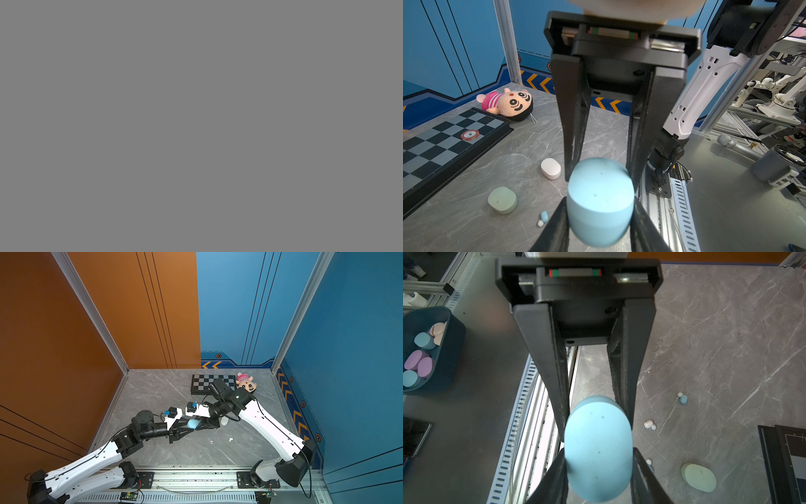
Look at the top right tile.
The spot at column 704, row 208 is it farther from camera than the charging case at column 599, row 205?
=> Yep.
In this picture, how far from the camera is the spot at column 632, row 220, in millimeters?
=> 80 mm.
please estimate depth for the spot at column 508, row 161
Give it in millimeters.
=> 402 mm.
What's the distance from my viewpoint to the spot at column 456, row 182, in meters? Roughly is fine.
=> 0.34 m.
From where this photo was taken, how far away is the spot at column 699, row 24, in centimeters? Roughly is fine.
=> 49 cm.
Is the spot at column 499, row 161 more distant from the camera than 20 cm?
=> Yep.
